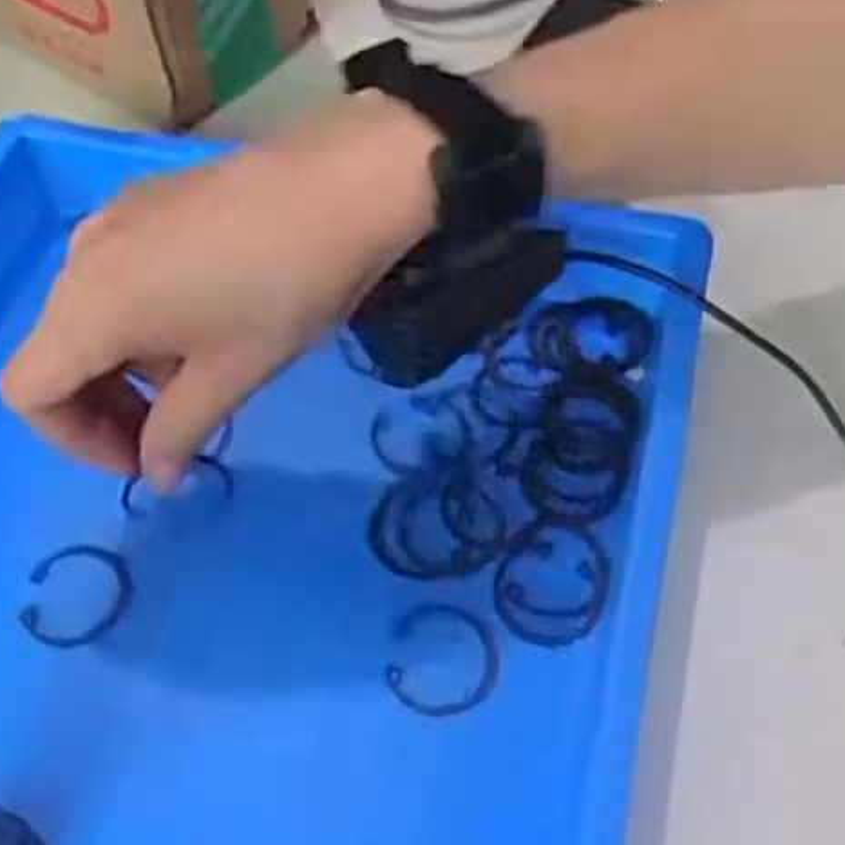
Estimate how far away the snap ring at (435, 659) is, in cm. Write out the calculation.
Edges: (440, 601), (440, 719)
Physical span ≈ 3.8 cm
Apparent span = 719 - 601 = 118 px
Focal length ≈ 1090 px
Depth = focal length × physical span / apparent span = 1090 × 3.8 / 118 = 35.1 cm
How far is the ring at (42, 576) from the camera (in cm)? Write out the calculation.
Edges: (22, 606), (129, 606)
Physical span ≈ 3.6 cm
Apparent span = 129 - 22 = 107 px
Depth = focal length × physical span / apparent span = 1090 × 3.6 / 107 = 36.7 cm
